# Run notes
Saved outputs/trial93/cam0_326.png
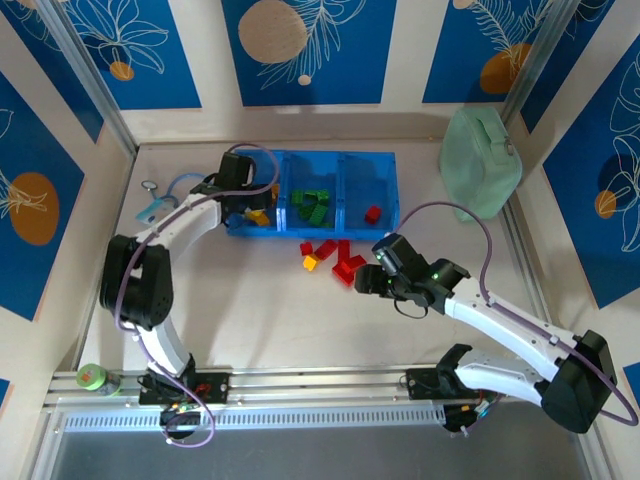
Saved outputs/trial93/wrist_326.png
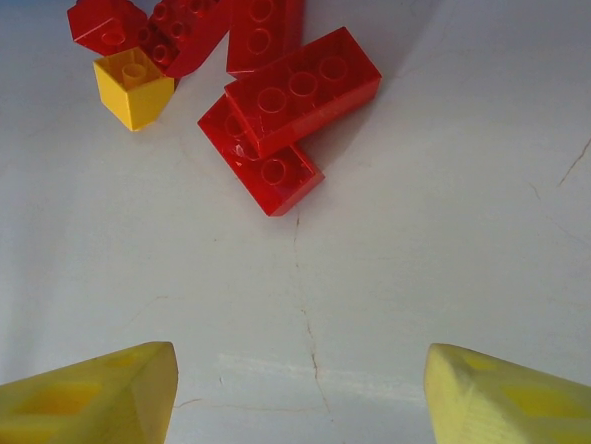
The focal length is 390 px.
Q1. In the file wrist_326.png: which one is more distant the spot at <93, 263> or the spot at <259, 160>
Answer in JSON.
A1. {"value": "spot at <93, 263>"}

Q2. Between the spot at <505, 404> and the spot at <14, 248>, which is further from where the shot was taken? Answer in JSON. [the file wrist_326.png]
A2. {"value": "spot at <14, 248>"}

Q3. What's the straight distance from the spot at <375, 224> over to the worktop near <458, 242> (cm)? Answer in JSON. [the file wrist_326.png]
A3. {"value_cm": 4.0}

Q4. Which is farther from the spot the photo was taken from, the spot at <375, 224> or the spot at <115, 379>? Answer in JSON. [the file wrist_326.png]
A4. {"value": "spot at <375, 224>"}

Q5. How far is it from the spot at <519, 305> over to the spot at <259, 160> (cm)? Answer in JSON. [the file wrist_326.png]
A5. {"value_cm": 13.8}

